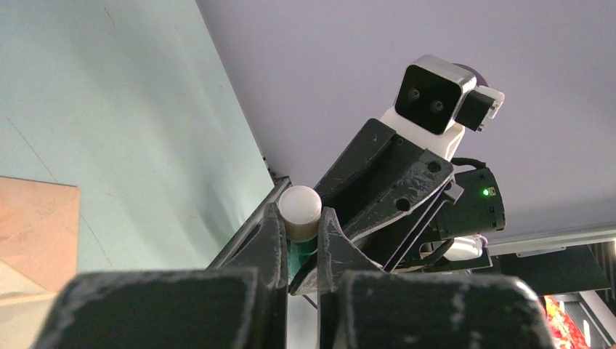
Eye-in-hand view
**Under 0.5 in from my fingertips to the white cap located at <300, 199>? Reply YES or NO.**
NO

